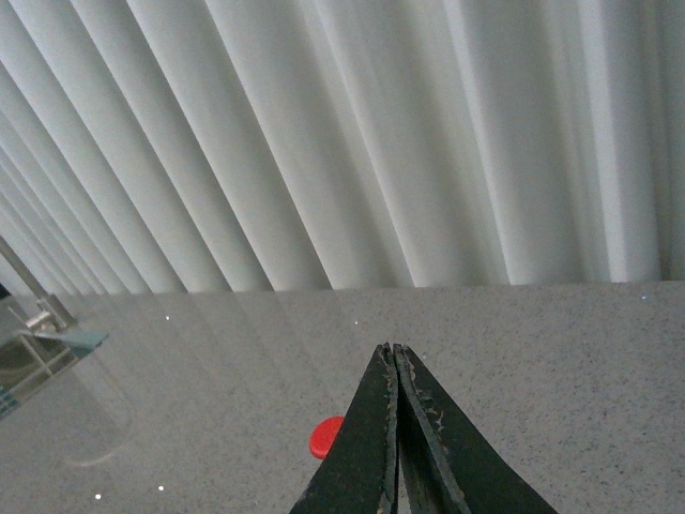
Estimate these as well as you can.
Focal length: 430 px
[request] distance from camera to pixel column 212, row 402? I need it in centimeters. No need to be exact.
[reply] 56
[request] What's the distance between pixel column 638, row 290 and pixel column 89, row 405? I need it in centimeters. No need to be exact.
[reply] 78
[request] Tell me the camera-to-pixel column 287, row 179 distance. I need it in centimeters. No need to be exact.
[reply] 62
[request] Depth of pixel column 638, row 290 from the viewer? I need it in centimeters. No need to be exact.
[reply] 45
